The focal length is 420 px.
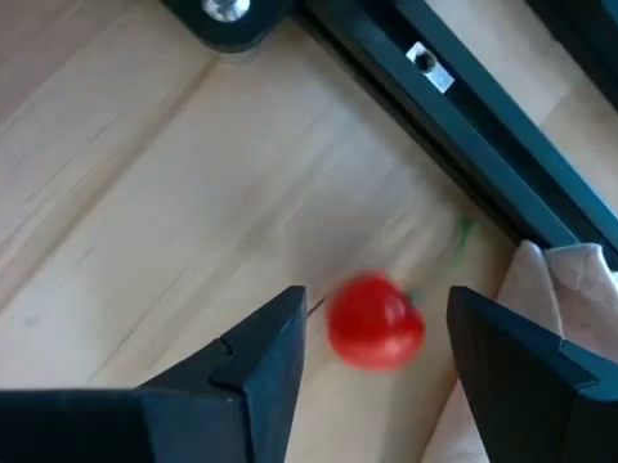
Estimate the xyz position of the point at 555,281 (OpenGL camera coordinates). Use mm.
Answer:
(65, -13, -105)

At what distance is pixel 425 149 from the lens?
12.1 cm

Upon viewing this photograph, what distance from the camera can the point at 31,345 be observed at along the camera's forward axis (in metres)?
0.118

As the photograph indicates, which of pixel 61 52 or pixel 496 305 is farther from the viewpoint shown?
pixel 61 52

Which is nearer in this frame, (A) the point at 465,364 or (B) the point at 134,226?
(A) the point at 465,364

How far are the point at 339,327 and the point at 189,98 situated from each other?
0.074 m

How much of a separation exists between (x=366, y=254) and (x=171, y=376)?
0.237 ft

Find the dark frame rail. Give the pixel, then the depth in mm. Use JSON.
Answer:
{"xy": [513, 142], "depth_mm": 107}

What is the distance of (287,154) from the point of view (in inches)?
4.69

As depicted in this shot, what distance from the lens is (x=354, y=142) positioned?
0.120 meters

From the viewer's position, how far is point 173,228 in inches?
4.66

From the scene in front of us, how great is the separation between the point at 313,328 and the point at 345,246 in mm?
26

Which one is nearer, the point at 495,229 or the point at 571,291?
the point at 571,291

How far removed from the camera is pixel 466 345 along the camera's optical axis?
0.295 feet

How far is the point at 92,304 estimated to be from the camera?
11.8 cm

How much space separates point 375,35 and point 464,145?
0.035 m

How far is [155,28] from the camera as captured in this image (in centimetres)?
11.3

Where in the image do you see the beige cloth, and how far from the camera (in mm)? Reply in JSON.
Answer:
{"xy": [576, 320], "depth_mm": 101}

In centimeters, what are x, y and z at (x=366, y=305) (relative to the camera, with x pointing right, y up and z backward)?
(1.6, -2.0, -11.4)
